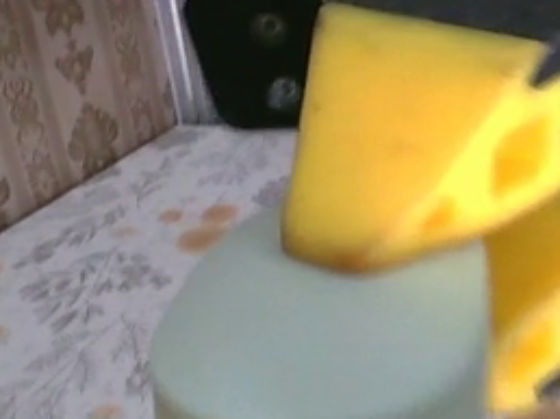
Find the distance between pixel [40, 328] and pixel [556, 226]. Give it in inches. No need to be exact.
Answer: 17 in.
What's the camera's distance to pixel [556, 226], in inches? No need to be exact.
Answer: 6 in.
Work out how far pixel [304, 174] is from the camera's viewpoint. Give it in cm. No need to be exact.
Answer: 11 cm.
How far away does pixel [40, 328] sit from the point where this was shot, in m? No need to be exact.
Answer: 0.54 m.
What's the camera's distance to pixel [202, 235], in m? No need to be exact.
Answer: 0.63 m.
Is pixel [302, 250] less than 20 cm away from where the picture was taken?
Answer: Yes.
